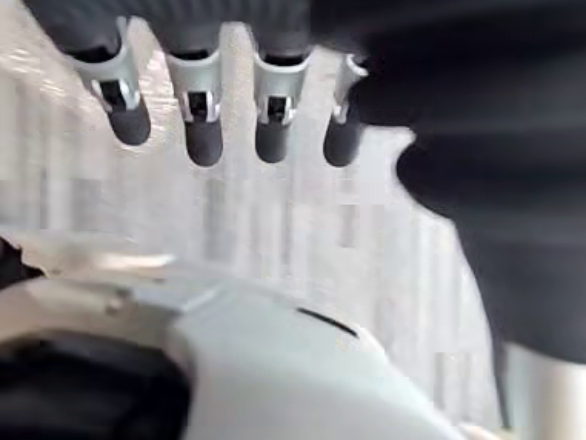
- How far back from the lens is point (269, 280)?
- Approximately 0.692 m.
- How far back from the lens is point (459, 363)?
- Approximately 0.903 m.
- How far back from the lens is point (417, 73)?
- Approximately 0.062 m.
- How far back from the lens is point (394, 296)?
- Approximately 0.816 m.
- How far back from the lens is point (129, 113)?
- Approximately 0.142 m.
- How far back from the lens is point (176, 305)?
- Approximately 0.133 m.
